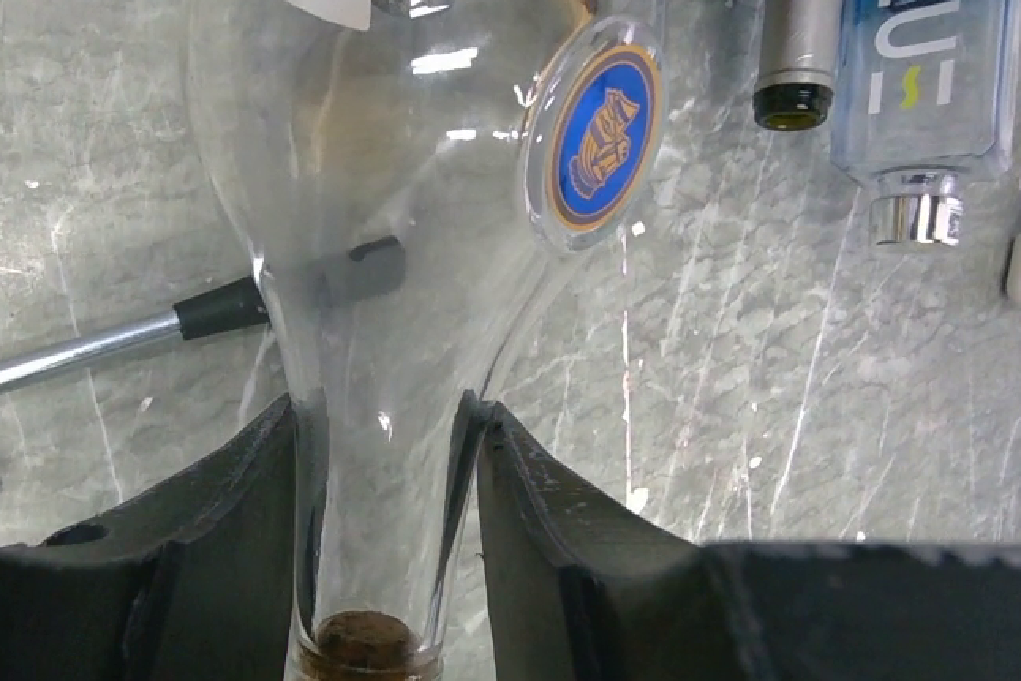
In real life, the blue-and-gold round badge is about 1.1 inches long.
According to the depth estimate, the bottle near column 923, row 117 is 11.2 inches from the camera.
